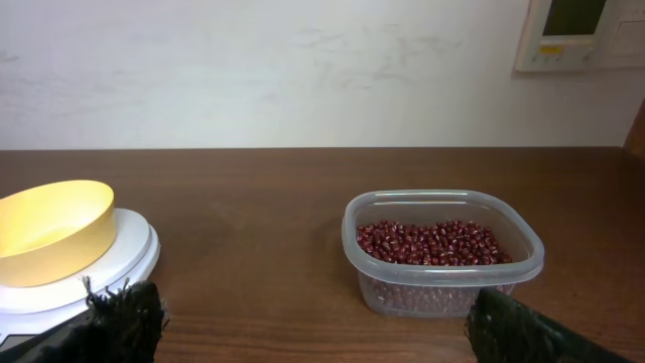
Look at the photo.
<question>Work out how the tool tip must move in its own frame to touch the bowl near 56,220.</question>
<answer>left 28.0 centimeters; down 10.9 centimeters; forward 22.1 centimeters</answer>
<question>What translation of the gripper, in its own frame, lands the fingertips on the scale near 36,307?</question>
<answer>left 23.5 centimeters; down 13.6 centimeters; forward 12.8 centimeters</answer>
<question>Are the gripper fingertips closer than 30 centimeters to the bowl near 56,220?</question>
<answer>no</answer>
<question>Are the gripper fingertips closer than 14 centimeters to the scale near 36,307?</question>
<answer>no</answer>
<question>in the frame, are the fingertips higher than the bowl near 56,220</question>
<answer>no</answer>
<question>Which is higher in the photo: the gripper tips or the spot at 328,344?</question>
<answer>the gripper tips</answer>
